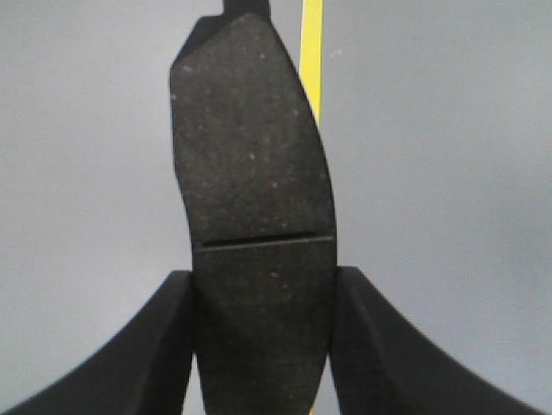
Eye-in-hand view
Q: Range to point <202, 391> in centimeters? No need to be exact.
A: 12 cm
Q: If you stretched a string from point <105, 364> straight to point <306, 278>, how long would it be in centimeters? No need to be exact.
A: 5 cm
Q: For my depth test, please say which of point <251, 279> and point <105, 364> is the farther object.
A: Point <251, 279>
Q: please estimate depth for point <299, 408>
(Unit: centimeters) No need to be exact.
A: 13 cm
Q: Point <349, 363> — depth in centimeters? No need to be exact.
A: 11 cm
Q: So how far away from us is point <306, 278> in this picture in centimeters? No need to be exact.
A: 12 cm
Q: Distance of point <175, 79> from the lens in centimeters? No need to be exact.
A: 11 cm
